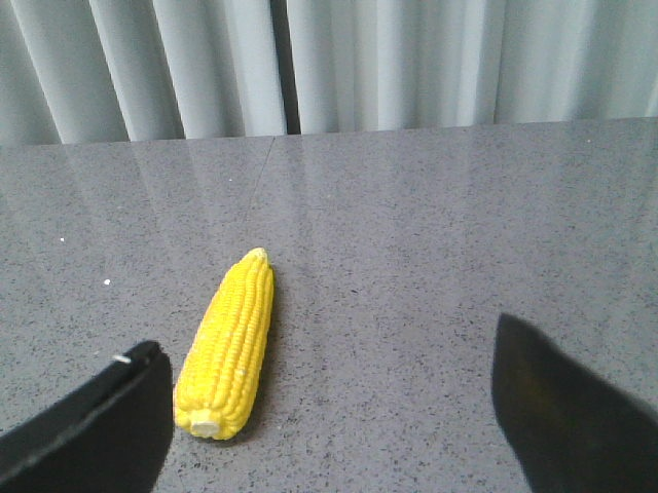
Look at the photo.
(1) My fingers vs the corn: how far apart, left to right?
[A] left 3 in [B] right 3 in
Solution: [A]
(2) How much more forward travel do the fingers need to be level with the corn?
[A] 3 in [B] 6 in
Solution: [B]
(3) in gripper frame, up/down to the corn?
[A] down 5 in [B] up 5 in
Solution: [A]
